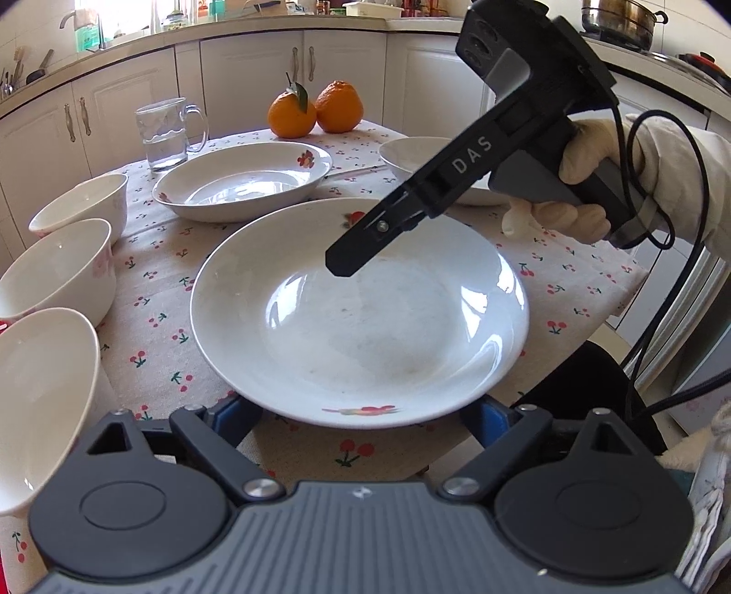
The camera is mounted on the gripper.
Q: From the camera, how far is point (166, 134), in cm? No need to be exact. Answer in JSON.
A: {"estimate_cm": 37}
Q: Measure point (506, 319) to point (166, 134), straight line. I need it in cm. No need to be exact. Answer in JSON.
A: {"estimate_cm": 47}
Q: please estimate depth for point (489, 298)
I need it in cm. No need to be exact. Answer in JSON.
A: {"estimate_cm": 19}
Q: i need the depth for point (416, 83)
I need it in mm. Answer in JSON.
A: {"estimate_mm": 1113}
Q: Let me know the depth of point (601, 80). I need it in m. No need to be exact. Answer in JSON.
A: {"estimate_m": 0.10}
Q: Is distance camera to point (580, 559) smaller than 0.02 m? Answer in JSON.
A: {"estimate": false}
